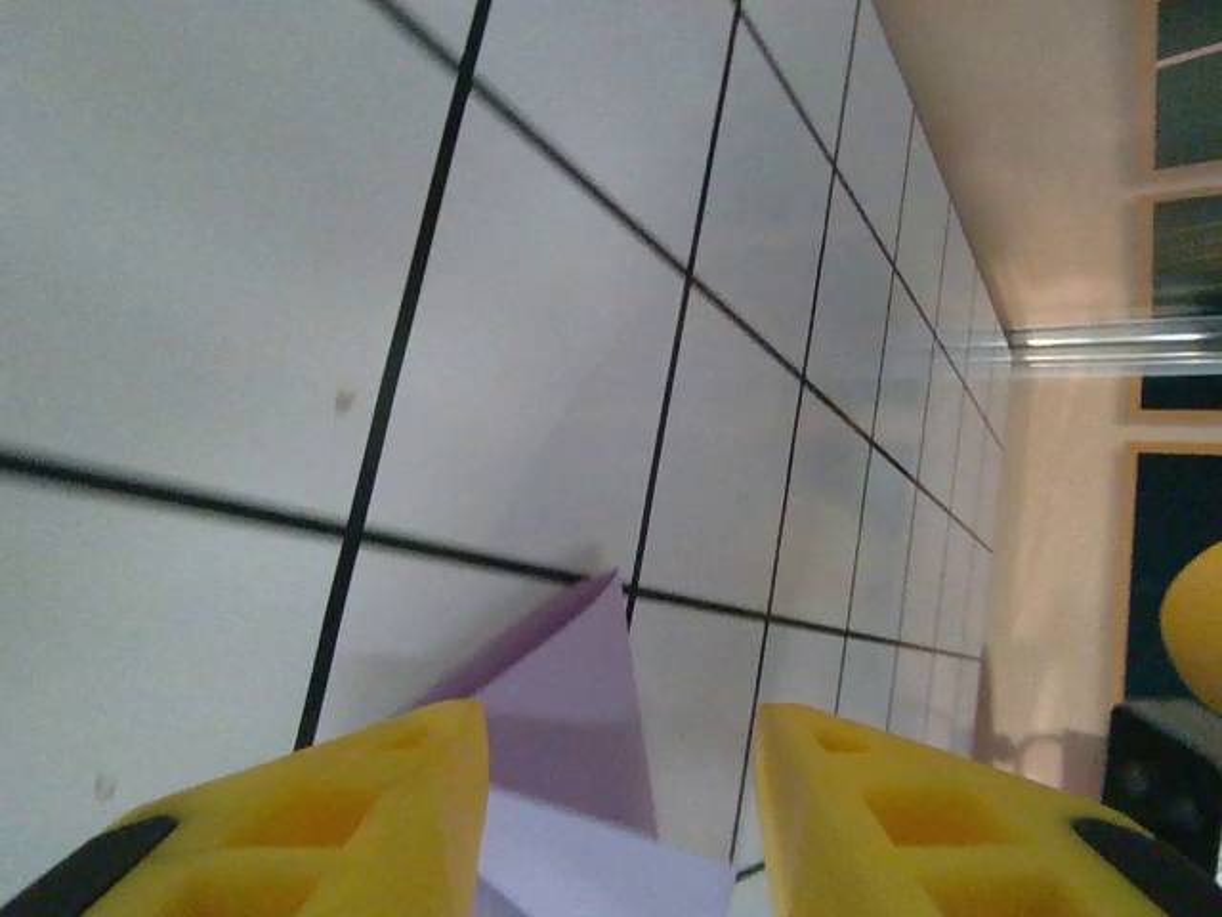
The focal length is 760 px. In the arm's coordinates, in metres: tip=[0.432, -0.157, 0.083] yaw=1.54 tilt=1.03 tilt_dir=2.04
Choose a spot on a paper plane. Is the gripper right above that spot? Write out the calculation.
Paper plane: pixel (573, 679)
Going straight down, the gripper lands at: (285, 644)
Error right in the image: about 0.079 m
Error up in the image: about -0.027 m
Image right, in the arm's axes = (cos(yaw), sin(yaw)) = (cos(1.54), sin(1.54)) = (0.031, 1.000)
Image up, in the arm's axes = (-sin(yaw), cos(yaw)) = (-1.000, 0.031)
Move = error right * image right + error up * image up = 0.079 * (0.031, 1.000) + (-0.027) * (-1.000, 0.031) = (0.029, 0.078) m
Target = tip + move = (0.432, -0.157) + (0.029, 0.078) = (0.461, -0.079) m
Length of the move = sqrt(0.029^2 + 0.078^2) = 0.083 m
Lined up (within 0.02 m)? 0.083 >= 0.02, so no
